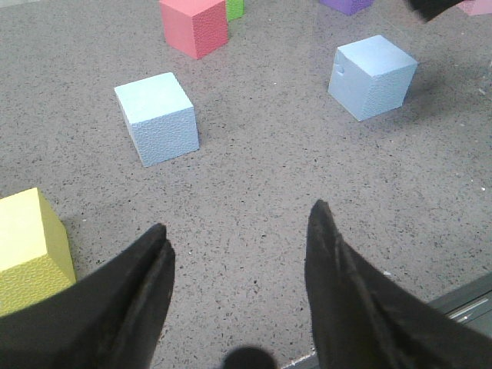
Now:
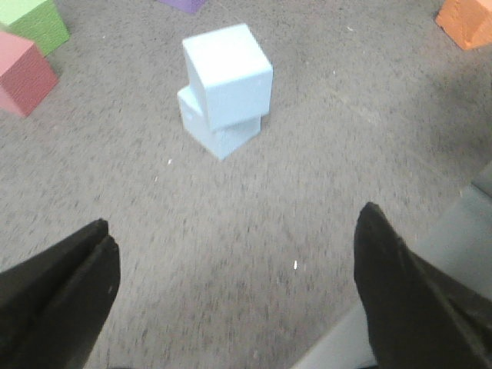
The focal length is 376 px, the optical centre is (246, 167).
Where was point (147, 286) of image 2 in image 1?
[273, 198]
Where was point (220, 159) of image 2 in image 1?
[357, 120]
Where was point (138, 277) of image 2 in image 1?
[267, 189]
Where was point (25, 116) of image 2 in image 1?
[197, 59]
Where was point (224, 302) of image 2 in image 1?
[344, 230]
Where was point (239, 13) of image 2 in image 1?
[394, 20]
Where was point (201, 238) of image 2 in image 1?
[329, 175]
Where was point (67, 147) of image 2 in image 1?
[225, 86]
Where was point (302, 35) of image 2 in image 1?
[454, 45]
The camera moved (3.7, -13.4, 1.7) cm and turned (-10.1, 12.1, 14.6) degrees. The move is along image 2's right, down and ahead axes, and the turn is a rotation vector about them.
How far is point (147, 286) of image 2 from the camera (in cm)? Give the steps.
In image 1: (273, 198)
Lens distortion: small
Without the rotation = (273, 198) rotated by (10.1, -12.1, -14.6) degrees = (192, 134)
Shift in y = 134 - 286 = -152 px
Pixels from centre = 134 - 167 = -33 px
Depth = (focal length * move down - pixels from centre * move ahead) / shift = (376 * (-13.4) - (-33) * 1.7) / (-152) = (-5038.4 - (-56.1)) / (-152) = -4982.3 / (-152) = 32.8 cm
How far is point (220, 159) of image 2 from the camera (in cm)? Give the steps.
In image 1: (357, 120)
Lens distortion: small
Without the rotation = (357, 120) rotated by (10.1, -12.1, -14.6) degrees = (254, 37)
Shift in y = 37 - 159 = -122 px
Pixels from centre = 37 - 167 = -130 px
Depth = (focal length * move down - pixels from centre * move ahead) / shift = (376 * (-13.4) - (-130) * 1.7) / (-122) = (-5038.4 - (-221)) / (-122) = -4817.4 / (-122) = 39.5 cm
